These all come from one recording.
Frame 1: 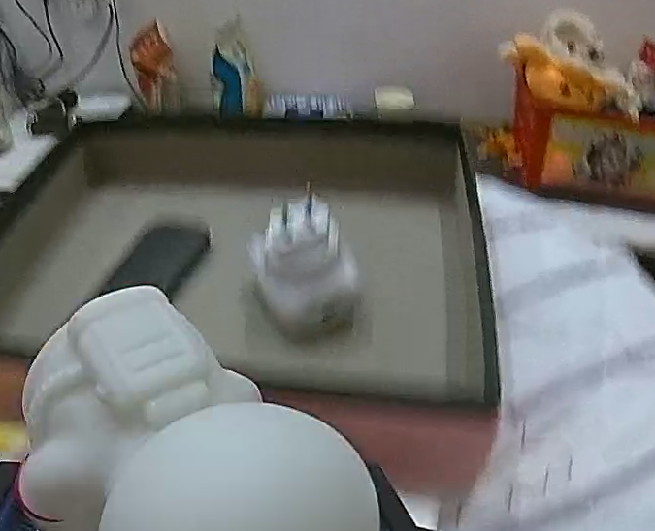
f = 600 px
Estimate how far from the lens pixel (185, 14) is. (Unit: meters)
About 1.166 metres.
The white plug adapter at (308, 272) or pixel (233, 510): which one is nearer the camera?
Pixel (233, 510).
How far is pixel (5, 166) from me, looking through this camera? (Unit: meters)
About 1.070 metres.
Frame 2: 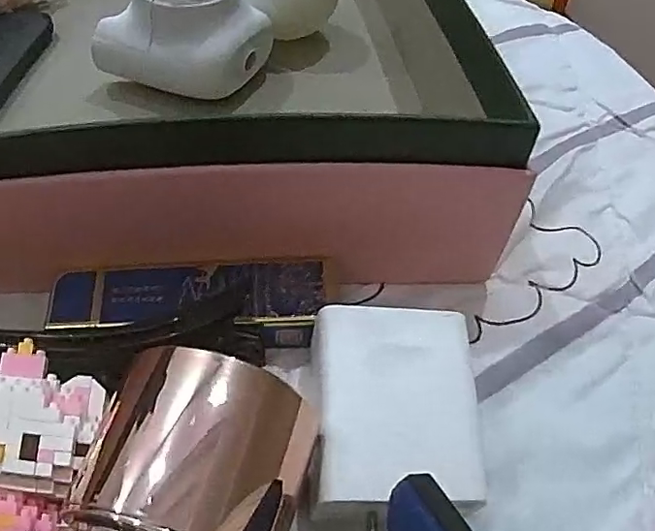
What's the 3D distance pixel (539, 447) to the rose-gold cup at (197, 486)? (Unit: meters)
About 0.097 metres.
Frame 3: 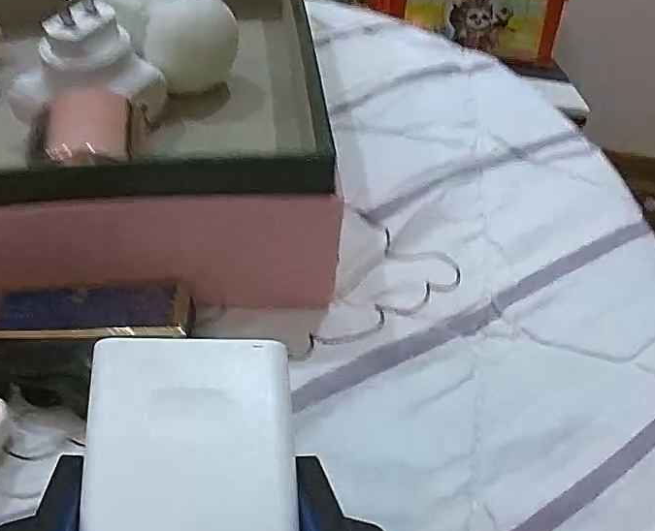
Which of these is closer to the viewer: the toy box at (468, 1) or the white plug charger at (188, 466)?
The white plug charger.
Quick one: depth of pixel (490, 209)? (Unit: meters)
About 0.236 metres.
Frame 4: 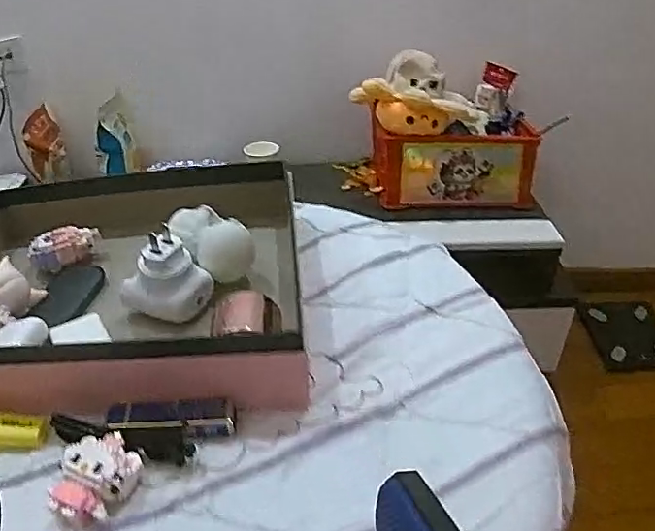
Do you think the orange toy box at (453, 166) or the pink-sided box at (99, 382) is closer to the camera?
The pink-sided box.
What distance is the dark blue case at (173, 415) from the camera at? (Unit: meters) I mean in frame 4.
About 0.339 metres.
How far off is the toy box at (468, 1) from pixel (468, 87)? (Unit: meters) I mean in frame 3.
About 0.739 metres.
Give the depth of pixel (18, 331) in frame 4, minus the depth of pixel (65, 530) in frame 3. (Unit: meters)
0.278 metres.
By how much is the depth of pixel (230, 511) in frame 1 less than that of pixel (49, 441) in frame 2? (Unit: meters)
0.039 metres.
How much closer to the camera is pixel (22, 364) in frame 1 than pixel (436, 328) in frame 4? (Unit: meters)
0.183 metres.
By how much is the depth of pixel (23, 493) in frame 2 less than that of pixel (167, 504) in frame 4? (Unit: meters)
0.184 metres.
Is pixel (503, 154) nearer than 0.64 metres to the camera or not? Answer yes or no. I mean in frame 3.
Yes.
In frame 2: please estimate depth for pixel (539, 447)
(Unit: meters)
About 0.151 metres.
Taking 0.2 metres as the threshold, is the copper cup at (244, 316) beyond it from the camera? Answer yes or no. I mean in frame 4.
Yes.
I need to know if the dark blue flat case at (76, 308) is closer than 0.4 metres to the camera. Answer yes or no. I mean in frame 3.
Yes.
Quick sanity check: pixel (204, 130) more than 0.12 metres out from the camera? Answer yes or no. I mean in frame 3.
Yes.
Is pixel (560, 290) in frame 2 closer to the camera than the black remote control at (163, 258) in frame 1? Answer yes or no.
Yes.
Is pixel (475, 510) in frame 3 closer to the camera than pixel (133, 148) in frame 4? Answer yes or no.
Yes.
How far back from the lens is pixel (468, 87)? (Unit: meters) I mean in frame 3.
About 0.299 metres.
